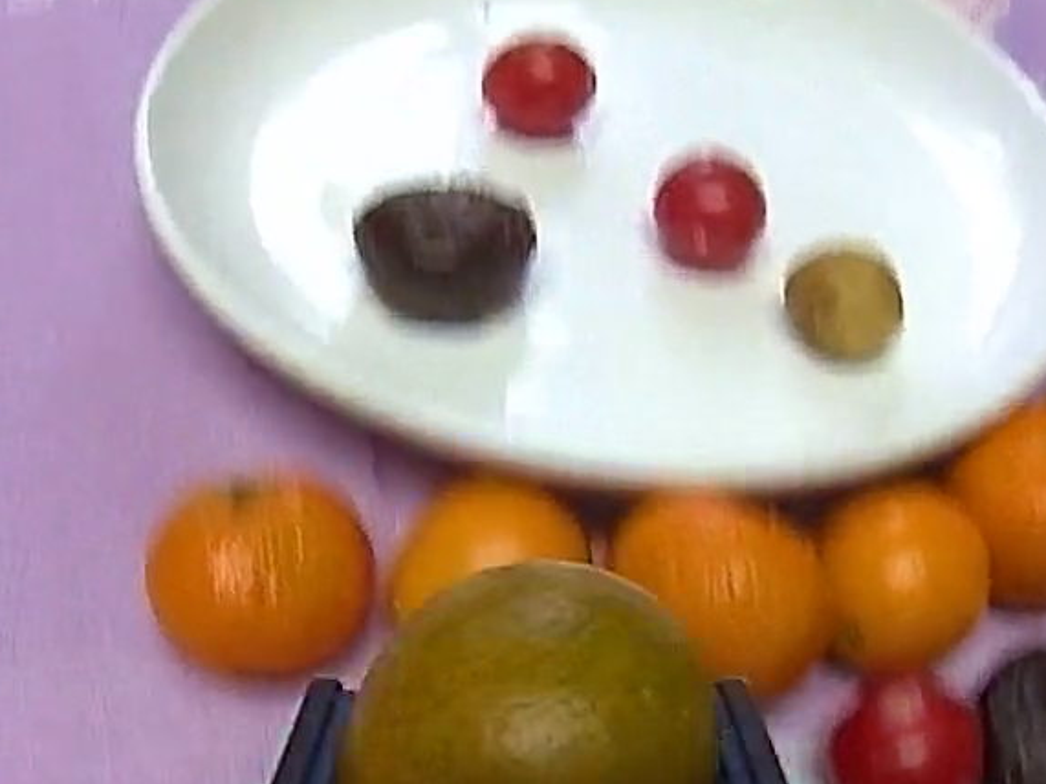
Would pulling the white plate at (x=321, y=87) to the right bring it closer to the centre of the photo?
yes
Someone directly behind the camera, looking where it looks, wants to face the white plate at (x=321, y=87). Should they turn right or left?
left
